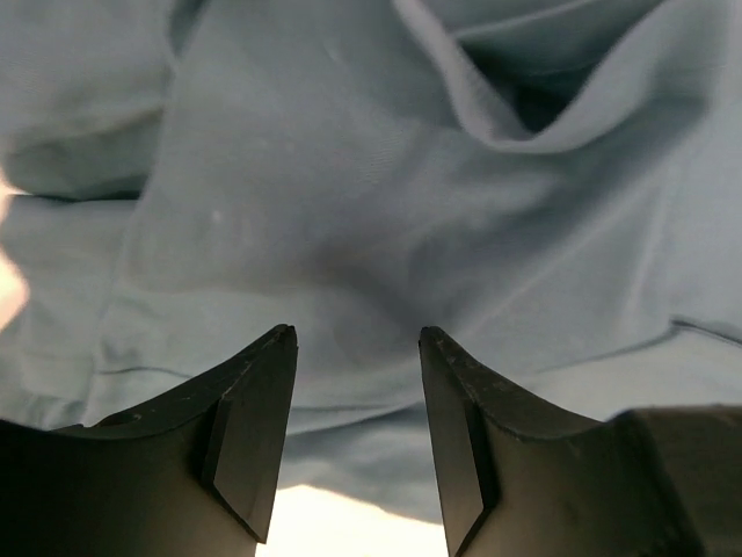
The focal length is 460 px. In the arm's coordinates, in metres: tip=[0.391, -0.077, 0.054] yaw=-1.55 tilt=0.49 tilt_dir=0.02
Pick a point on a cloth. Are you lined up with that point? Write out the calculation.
Cloth: pixel (508, 174)
Going straight down, the gripper lands at: (358, 306)
Error right in the picture ≈ 0.049 m
Error up in the picture ≈ 0.049 m
Picture right, in the arm's axes = (cos(yaw), sin(yaw)) = (cos(-1.55), sin(-1.55)) = (0.021, -1.000)
Picture up, in the arm's axes = (-sin(yaw), cos(yaw)) = (1.000, 0.021)
Move = error right · picture right + error up · picture up = 0.049 · (0.021, -1.000) + 0.049 · (1.000, 0.021) = (0.050, -0.048) m
New position = tip + move = (0.391, -0.077) + (0.050, -0.048) = (0.441, -0.125) m
Length of the move = √(0.050² + (-0.048)²) = 0.069 m
Lined up (within 0.02 m)? 0.069 ≥ 0.02, so no
